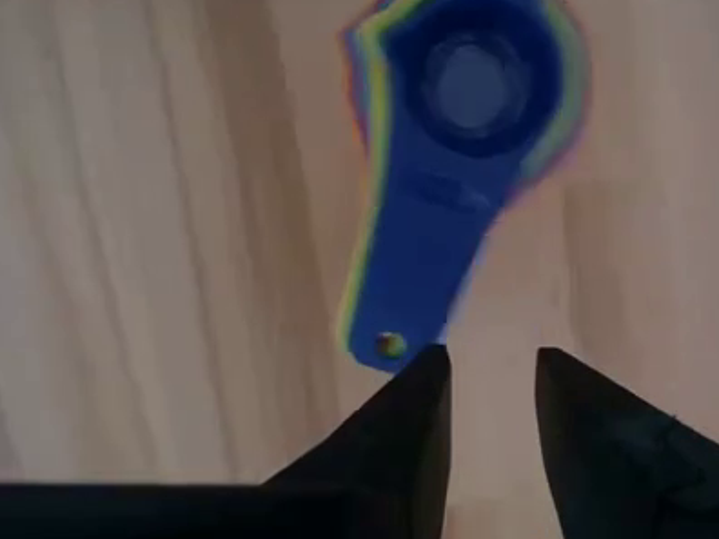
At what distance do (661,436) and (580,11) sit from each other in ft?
0.745

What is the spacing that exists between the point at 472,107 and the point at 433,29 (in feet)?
0.088

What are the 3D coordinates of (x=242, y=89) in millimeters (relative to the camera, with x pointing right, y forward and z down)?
(-47, 254, -74)

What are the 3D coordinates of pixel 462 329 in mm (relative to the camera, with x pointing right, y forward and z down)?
(46, 257, 27)

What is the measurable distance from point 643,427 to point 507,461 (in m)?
0.207

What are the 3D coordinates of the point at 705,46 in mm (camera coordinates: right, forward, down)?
(152, 239, -99)

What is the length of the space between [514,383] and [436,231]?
10.7cm

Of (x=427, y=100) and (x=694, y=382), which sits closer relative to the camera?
(x=427, y=100)

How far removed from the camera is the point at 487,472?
262 mm

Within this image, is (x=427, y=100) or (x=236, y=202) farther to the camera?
(x=236, y=202)

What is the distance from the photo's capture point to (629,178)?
246mm

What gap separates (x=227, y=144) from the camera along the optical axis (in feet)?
0.842

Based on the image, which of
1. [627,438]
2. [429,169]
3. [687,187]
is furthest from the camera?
[687,187]

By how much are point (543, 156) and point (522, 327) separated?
9.6 cm

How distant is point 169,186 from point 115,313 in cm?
5.9

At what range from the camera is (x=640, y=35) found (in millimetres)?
241

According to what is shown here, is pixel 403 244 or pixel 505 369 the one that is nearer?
pixel 403 244

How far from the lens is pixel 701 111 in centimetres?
24.1

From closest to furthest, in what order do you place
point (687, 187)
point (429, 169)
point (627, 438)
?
point (627, 438) → point (429, 169) → point (687, 187)

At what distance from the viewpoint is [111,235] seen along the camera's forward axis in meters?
0.263

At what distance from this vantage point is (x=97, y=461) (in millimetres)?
273

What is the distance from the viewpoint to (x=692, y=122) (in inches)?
9.53

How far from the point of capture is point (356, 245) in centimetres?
25.7
